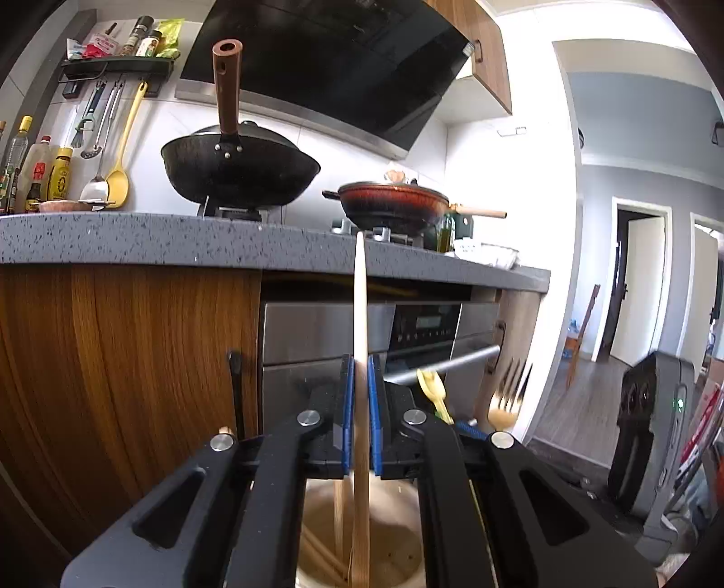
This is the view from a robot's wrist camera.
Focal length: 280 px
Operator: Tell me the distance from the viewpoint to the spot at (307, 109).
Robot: Around 74.9 centimetres.
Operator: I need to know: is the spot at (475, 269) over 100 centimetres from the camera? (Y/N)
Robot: N
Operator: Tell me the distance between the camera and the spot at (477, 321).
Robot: Somewhere near 59.8 centimetres.
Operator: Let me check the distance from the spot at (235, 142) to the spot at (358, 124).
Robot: The distance is about 65.0 centimetres.
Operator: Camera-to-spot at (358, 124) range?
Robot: Close to 85.9 centimetres.
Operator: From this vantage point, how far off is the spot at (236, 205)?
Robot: The depth is 47.7 centimetres.
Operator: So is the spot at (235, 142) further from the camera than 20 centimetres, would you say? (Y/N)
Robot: Y
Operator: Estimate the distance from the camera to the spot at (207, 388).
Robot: Approximately 26.6 centimetres.
